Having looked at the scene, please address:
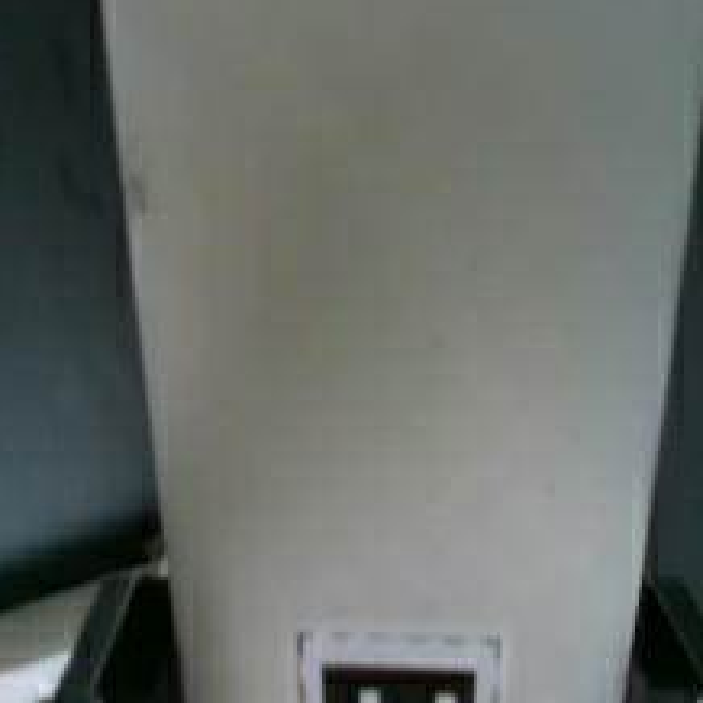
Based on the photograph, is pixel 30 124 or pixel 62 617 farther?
pixel 62 617

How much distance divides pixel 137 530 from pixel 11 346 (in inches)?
2.96

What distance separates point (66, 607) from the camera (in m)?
0.263

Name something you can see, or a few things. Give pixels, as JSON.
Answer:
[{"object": "cabinet", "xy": [407, 311]}]

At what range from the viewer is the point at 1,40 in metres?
0.207

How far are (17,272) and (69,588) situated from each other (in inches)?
3.83

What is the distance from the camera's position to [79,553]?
26.3 cm

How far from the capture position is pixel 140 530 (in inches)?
10.25

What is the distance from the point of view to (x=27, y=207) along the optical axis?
0.729 feet

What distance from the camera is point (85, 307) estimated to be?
0.233 metres

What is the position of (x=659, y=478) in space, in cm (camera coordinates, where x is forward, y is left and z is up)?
(25.4, -15.3, -3.6)

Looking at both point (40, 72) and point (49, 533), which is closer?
point (40, 72)

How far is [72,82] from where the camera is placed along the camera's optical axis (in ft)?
0.691

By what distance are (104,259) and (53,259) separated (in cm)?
2.3

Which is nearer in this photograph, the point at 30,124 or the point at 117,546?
the point at 30,124

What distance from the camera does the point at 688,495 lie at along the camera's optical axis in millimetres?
257

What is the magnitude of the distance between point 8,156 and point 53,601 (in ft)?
0.426

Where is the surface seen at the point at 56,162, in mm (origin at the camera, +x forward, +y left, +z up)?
(218, 126, 45)
